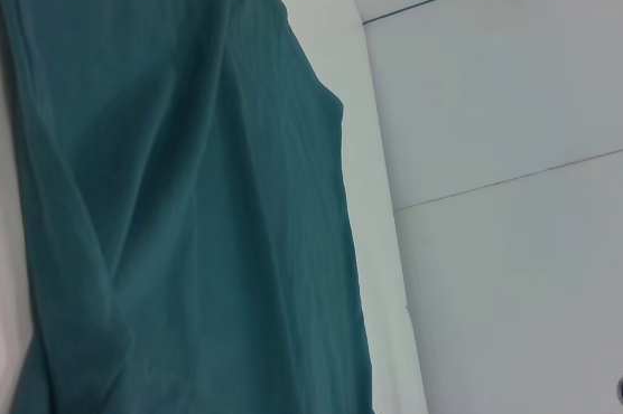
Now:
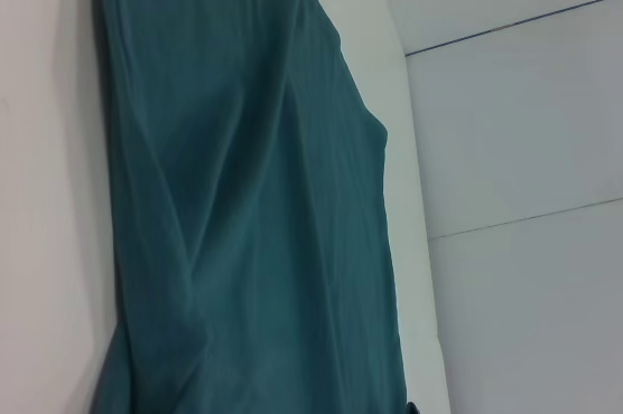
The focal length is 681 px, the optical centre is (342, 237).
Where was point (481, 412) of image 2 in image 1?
[452, 379]
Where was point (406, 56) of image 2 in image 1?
[364, 24]
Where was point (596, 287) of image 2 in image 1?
[561, 249]
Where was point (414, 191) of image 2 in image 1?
[377, 163]
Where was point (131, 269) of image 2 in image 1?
[44, 274]
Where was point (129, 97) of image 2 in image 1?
[31, 91]
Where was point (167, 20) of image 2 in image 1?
[81, 3]
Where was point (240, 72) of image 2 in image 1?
[170, 52]
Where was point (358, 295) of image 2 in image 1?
[316, 275]
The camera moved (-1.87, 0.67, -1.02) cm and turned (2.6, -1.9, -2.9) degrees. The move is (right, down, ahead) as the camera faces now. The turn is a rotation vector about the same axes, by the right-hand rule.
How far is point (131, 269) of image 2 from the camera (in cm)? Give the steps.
Match in image 1: (44, 274)
Lens distortion: small
With the camera's turn undone = (44, 274) rotated by (-2.6, 1.9, 2.9) degrees = (67, 290)
Parallax in x = 67 − 131 = -64 px
Pixels from centre = 67 − 342 = -275 px
Depth = (focal length × move right − pixels from centre × move ahead) ÷ parallax = (681 × (-1.87) − (-275) × (-1.02)) ÷ (-64) = (-1273.47 − 280.5) ÷ (-64) = -1553.97 ÷ (-64) = 24.3 cm
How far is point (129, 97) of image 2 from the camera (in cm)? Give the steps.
Match in image 1: (31, 91)
Lens distortion: small
With the camera's turn undone = (31, 91) rotated by (-2.6, 1.9, 2.9) degrees = (67, 110)
Parallax in x = 67 − 129 = -62 px
Pixels from centre = 67 − 342 = -275 px
Depth = (focal length × move right − pixels from centre × move ahead) ÷ parallax = (681 × (-1.87) − (-275) × (-1.02)) ÷ (-62) = (-1273.47 − 280.5) ÷ (-62) = -1553.97 ÷ (-62) = 25.1 cm
